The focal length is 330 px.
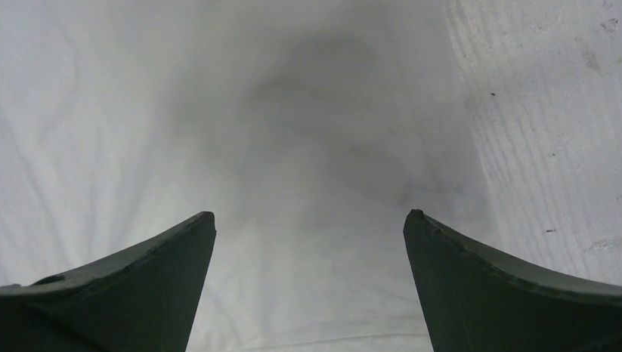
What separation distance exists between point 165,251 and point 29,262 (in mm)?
244

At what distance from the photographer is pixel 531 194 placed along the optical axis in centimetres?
14.2

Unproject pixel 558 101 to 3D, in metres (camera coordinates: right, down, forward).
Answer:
(0.096, -0.029, 0.125)

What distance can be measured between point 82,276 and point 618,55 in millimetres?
180

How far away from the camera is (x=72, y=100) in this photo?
0.180 m

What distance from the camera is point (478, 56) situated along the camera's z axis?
0.125 m

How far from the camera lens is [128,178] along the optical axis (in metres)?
0.195

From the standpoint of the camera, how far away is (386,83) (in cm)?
13.7

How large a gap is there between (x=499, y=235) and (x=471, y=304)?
8.3 centimetres

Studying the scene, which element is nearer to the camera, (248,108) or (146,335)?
(146,335)

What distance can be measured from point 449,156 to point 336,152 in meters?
0.051

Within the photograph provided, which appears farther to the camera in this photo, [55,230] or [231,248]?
[55,230]

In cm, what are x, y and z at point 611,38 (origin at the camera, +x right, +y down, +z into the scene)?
(10.5, -4.8, 11.3)

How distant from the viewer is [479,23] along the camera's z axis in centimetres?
12.0

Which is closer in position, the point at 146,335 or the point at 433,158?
the point at 146,335

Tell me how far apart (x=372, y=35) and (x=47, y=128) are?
19.4 cm

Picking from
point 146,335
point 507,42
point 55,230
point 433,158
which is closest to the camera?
point 146,335

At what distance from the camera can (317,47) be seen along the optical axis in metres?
0.138

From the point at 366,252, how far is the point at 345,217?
24 millimetres

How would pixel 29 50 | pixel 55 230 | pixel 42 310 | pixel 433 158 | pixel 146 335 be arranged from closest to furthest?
1. pixel 42 310
2. pixel 146 335
3. pixel 433 158
4. pixel 29 50
5. pixel 55 230

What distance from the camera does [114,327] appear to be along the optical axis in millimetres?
73

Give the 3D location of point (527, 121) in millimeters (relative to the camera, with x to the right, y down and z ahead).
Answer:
(88, -22, 130)

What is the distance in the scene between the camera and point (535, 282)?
67 millimetres
